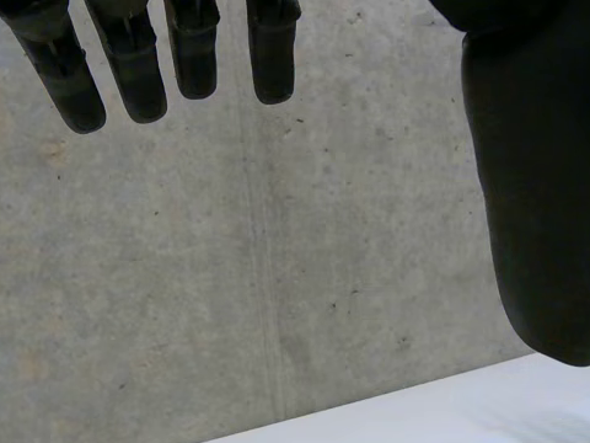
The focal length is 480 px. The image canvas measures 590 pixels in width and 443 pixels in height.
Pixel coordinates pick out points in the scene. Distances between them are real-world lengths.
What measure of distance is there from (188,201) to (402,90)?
14.39 inches

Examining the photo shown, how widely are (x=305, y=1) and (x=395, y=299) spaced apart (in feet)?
1.492

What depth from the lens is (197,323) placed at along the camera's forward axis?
64.3 centimetres

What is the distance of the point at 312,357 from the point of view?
27.58 inches

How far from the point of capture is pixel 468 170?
790 mm

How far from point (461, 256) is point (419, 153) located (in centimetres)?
18.3

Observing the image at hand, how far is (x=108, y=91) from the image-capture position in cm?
60.2

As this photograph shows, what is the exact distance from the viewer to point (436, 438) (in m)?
0.591

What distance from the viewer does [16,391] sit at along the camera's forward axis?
0.568m

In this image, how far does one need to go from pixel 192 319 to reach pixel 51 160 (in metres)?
0.265

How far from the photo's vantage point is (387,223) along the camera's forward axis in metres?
0.740

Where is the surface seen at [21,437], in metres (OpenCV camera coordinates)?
(-0.336, 0.265, 0.570)

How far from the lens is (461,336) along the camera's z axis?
790 mm

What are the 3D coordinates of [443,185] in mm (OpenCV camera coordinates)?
(235, -57, 773)

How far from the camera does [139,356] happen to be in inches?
24.29

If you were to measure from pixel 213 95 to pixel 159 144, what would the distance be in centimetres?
9.8

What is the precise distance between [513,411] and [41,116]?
0.712 meters

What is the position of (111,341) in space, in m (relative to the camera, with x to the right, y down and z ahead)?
(-0.235, 0.154, 0.605)
